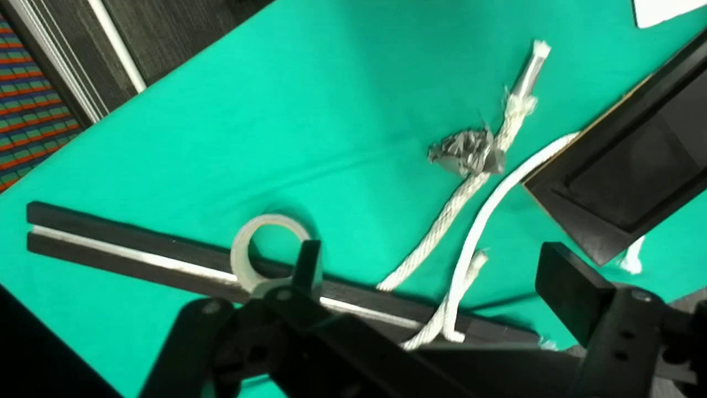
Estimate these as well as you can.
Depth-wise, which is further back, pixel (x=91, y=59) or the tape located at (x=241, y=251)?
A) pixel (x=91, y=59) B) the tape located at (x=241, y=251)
A) pixel (x=91, y=59)
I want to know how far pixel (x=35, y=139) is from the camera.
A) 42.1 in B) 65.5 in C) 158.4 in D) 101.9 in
A) 42.1 in
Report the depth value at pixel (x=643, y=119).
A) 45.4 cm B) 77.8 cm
A) 45.4 cm
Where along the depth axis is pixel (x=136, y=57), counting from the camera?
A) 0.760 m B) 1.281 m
B) 1.281 m
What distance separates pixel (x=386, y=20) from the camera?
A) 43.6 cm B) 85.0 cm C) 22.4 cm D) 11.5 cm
A) 43.6 cm
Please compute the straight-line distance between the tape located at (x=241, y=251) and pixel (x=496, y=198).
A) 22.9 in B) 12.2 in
B) 12.2 in
